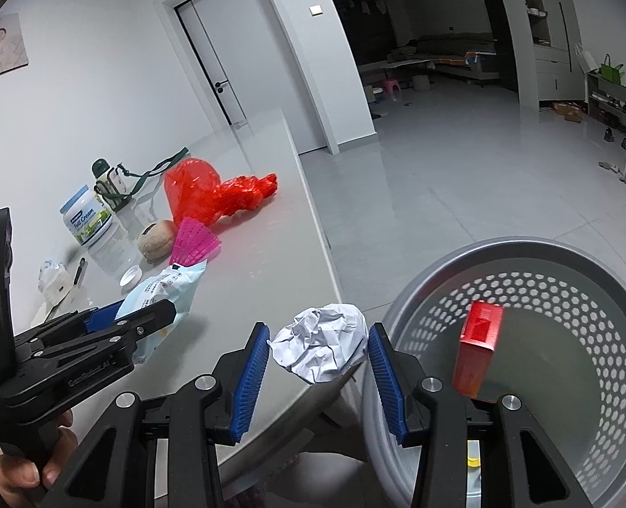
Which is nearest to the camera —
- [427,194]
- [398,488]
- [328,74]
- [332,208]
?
[398,488]

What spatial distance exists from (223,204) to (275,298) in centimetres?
16.2

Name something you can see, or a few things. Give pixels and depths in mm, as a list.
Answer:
- red box [478, 348]: 198 mm
- paper ball [320, 341]: 107 mm

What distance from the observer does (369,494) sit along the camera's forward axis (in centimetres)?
55.2

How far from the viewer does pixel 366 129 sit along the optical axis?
2219mm

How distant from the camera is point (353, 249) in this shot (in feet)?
4.41

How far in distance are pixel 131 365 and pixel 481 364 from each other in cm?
27.3

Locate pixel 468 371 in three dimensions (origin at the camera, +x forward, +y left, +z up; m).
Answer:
(0.225, -0.157, -0.117)

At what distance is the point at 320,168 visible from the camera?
2.17 m

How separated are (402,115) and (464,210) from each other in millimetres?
1868

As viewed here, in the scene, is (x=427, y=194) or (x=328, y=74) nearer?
(x=427, y=194)

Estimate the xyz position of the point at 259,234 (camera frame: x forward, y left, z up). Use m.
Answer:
(0.302, 0.059, 0.022)

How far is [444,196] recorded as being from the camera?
1.42m

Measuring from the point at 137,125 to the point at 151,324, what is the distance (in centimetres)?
189.2

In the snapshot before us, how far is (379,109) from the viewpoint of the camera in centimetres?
300.3

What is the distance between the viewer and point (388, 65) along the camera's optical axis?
12.112 feet

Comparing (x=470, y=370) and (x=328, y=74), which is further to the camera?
(x=328, y=74)

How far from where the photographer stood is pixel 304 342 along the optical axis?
0.11 m
